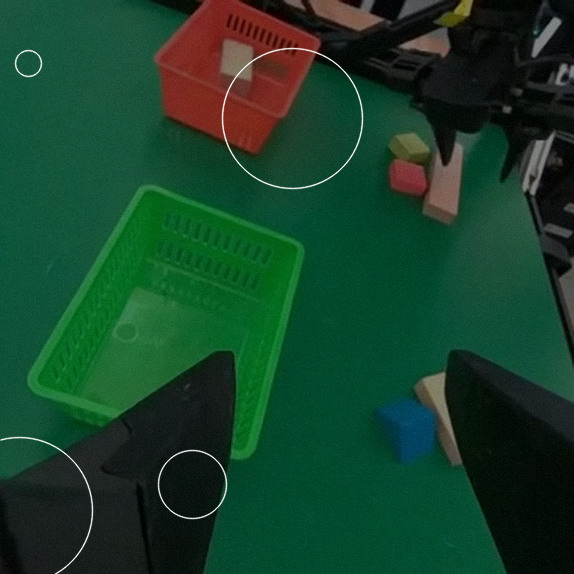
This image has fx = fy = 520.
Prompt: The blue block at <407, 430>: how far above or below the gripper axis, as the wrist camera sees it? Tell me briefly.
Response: 5 inches down relative to the gripper axis.

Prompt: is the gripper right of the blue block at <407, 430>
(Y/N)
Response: N

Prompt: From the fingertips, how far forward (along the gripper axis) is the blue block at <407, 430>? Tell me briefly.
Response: Around 7 inches forward.

